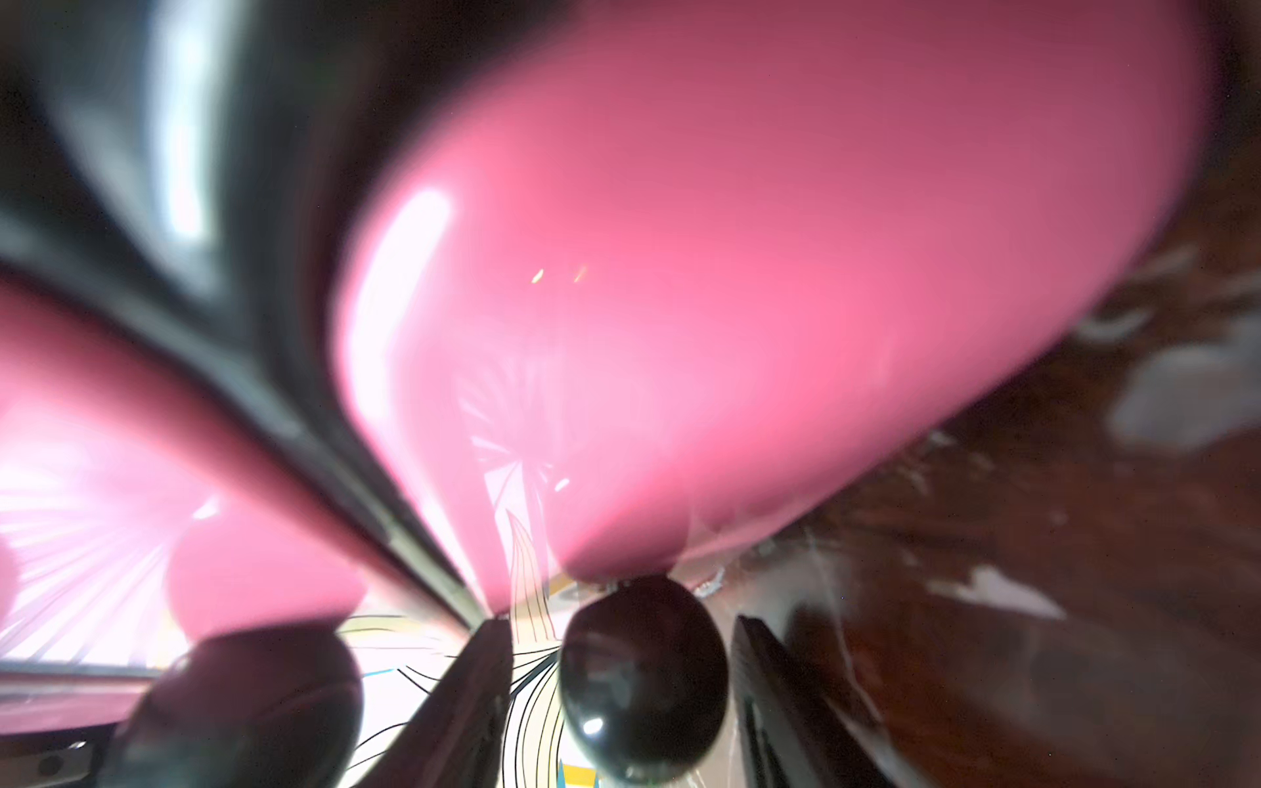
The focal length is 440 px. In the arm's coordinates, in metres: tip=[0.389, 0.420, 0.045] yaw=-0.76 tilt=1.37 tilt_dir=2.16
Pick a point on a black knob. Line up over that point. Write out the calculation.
Black knob: pixel (650, 677)
Going straight down, the gripper lands at: (622, 640)
Offset right in the picture ≈ 0.021 m
Offset up in the picture ≈ 0.011 m (measured in the arm's xy plane; from this camera angle, the point appears below the landing spot)
Picture right, in the arm's axes = (cos(yaw), sin(yaw)) = (cos(-0.76), sin(-0.76)) = (0.725, -0.689)
Picture up, in the arm's axes = (-sin(yaw), cos(yaw)) = (0.689, 0.725)
Move = offset right * picture right + offset up * picture up = 0.021 * (0.725, -0.689) + 0.011 * (0.689, 0.725) = (0.023, -0.006) m
Target = tip + move = (0.389, 0.420) + (0.023, -0.006) = (0.412, 0.414) m
Length of the move = sqrt(0.023^2 + (-0.006)^2) = 0.024 m
Already lined up (within 0.02 m)? 0.024 >= 0.02, so no
